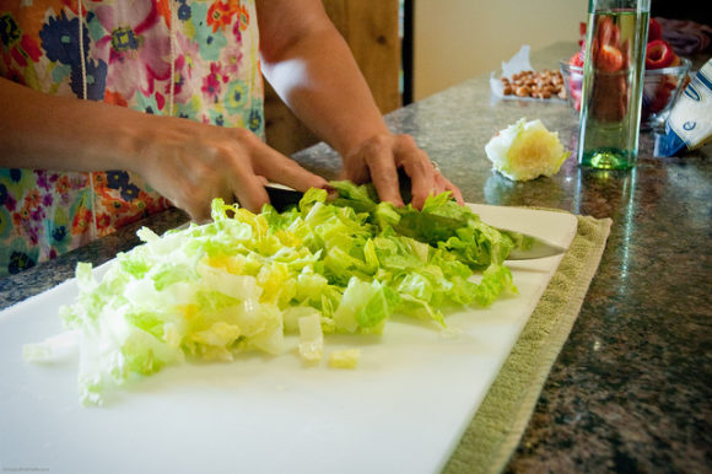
How far from the camera would you say the knife is? (in millimetres) Answer in a sentence.
Answer: It's about 763 mm away.
What depth does the camera see the cut lettuce pile at? (in millimetres) Tell me briefly.
Answer: Roughly 678 mm from the viewpoint.
In terms of distance to the camera, which is greater: the surface at (x=491, y=343) or the bowl of nuts? Answer in a sentence.
Answer: That would be the bowl of nuts.
How far is the bowl of nuts located at (x=534, y=85) from the cut lettuce pile located at (x=279, y=281)? (in millimetres) Tell me briefly.
Answer: Close to 811 mm.
How far does the camera sit from the surface at (x=192, y=365)? (in millimetres) Answer in a sentence.
Answer: The surface at (x=192, y=365) sits about 651 mm away.
how far away is the knife located at (x=521, y=240) from the surface at (x=192, y=365)
(in millimetres) Answer in a sentence.
Answer: I get 268 mm.
Work out whether the surface at (x=50, y=59) or the surface at (x=305, y=378) is the more distant one. Tell me briefly.
Answer: The surface at (x=50, y=59), I'd say.
